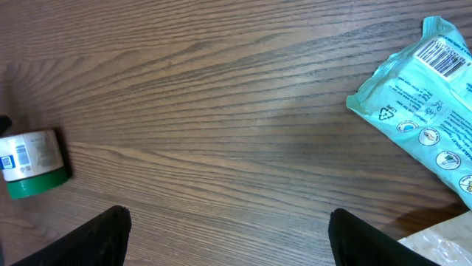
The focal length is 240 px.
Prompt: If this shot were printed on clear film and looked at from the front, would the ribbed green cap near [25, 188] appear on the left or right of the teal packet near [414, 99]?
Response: left

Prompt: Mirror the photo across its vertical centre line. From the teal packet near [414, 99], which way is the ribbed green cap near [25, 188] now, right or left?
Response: right

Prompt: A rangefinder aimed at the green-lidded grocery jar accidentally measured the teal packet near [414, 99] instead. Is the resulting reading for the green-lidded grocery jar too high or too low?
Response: too low

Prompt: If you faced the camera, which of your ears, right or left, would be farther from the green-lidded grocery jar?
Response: left

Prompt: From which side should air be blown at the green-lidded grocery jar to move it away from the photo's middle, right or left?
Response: right

